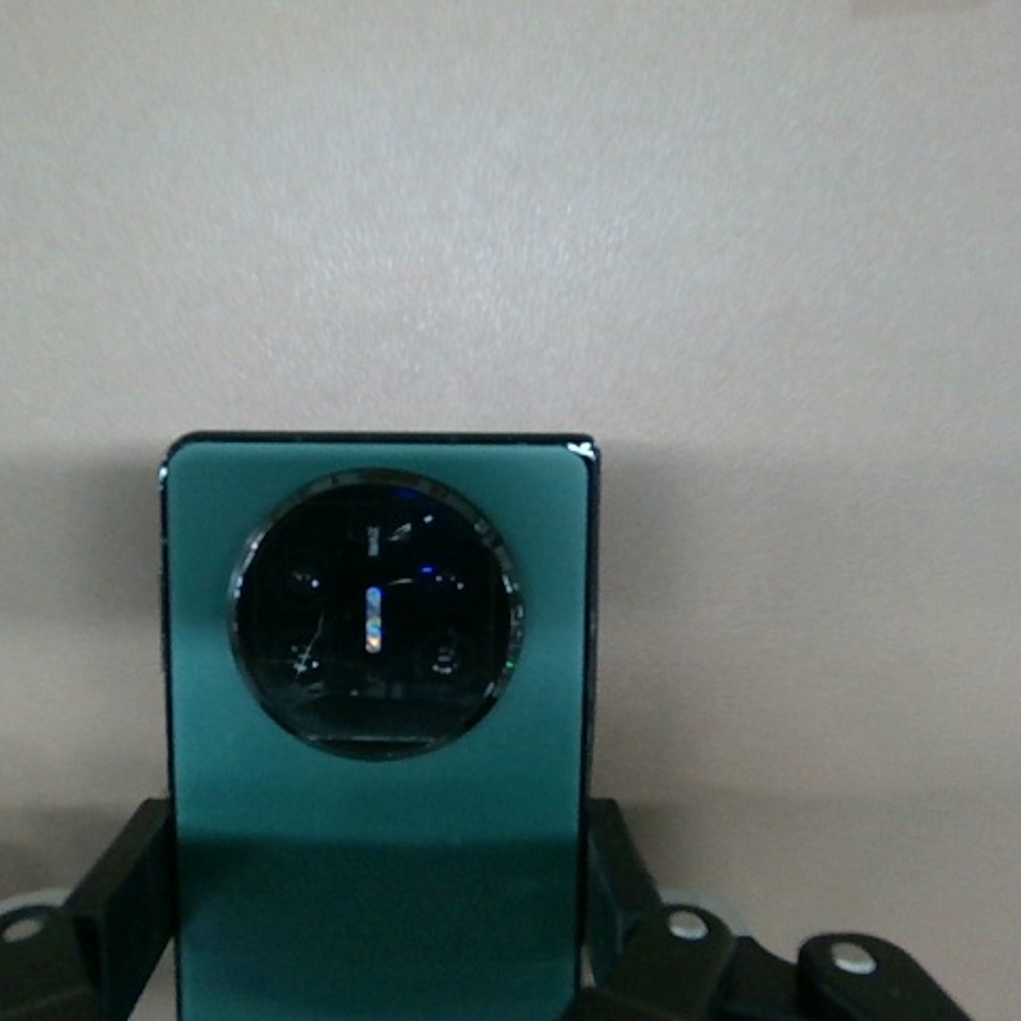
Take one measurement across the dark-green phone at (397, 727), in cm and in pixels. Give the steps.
Actual size ≈ 6.9 cm
Opposite edges: (171, 727), (590, 727)
Size in pixels = 590 − 171 = 419 px
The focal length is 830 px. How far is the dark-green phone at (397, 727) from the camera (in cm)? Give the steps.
Depth = focal length × actual size ÷ size in pixels = 830 × 6.9 ÷ 419 = 13.7 cm
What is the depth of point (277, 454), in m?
0.131
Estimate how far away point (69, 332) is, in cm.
14.3
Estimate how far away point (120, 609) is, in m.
0.151
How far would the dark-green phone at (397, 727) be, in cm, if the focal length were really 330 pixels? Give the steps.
Depth = focal length × actual size ÷ size in pixels = 330 × 6.9 ÷ 419 = 5.4 cm
